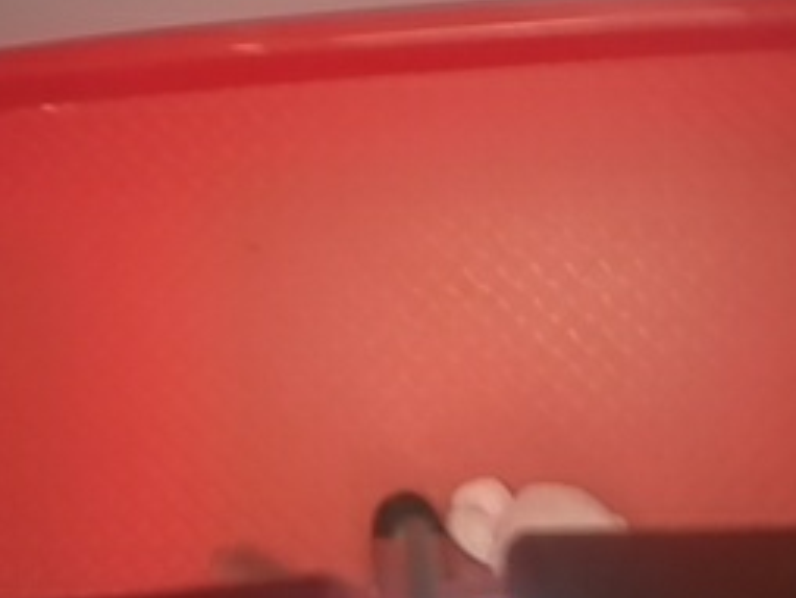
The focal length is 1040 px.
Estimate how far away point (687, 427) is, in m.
0.34
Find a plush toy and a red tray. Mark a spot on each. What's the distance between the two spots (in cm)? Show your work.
Plush toy: at (477, 508), depth ≈ 33.2 cm
Red tray: at (709, 255), depth ≈ 34.6 cm
Offset in the image plane ≈ 11.3 cm
Depth offset = 34.6 - 33.2 = 1.4 cm
Total distance = √(offset in the image plane² + depth offset²) = √(11.3² + 1.4²) = 11.4 cm
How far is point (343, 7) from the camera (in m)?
0.35
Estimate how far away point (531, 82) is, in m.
0.36
